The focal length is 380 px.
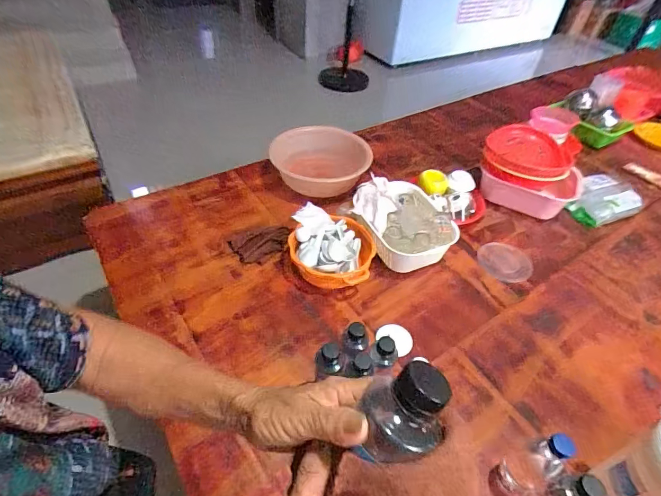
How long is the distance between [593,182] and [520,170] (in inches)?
11.87

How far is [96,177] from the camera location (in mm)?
1492

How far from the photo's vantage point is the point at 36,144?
149.9 centimetres

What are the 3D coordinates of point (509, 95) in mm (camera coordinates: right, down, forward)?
(937, -801, 1981)

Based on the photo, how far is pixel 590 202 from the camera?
1.227 meters

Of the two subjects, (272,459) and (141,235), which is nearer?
(272,459)

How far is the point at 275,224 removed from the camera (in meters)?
1.093

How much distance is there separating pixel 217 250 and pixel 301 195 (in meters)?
0.342

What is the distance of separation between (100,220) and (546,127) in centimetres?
162.8

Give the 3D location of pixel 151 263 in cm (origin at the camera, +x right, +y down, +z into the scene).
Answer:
(-47.6, 4.0, 100.3)

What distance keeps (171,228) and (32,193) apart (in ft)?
2.410

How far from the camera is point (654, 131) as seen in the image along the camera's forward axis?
1648 mm

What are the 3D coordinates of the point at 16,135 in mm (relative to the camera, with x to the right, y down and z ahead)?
(-1250, -446, 1505)

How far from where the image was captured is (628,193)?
118.8 cm

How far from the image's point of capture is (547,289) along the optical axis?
1.000 m

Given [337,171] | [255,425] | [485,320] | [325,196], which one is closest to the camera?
[255,425]

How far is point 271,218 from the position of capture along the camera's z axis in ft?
3.725

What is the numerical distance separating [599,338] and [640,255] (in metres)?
0.390

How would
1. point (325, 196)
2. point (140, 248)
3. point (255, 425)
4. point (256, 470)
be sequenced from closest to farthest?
point (255, 425) < point (256, 470) < point (140, 248) < point (325, 196)

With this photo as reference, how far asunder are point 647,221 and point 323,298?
1087mm

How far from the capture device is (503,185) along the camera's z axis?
1.216m

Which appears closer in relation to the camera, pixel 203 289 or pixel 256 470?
pixel 256 470
